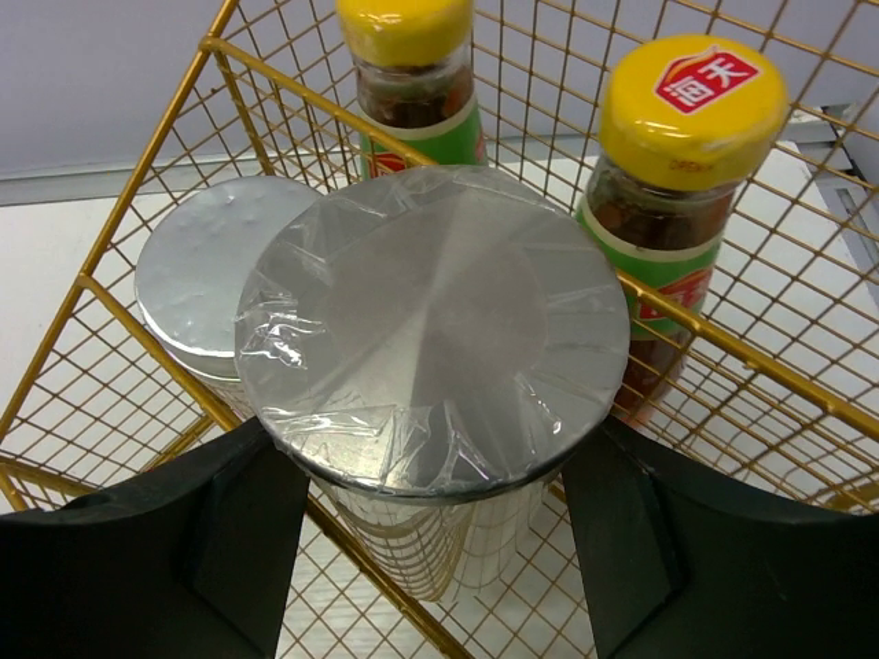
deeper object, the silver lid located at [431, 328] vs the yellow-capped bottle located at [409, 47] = the yellow-capped bottle
